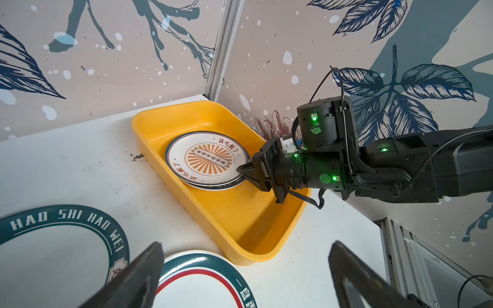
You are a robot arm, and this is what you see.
What about the lettered plate @ [53, 247], within 0.5 meters of the jaw tips? Return JSON.
Answer:
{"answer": true}
Q: how far are the fingertips from the red-lined plate @ [197, 282], in metres? Return JSON.
Answer:
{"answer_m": 0.208}
Still short of the top plate @ [208, 157] after the jaws advance 0.68 meters straight ahead? Return JSON.
Answer:
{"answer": false}
Is the target, the top plate @ [208, 157], left or right of where the fingers are? Return JSON.
Answer:
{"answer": "left"}
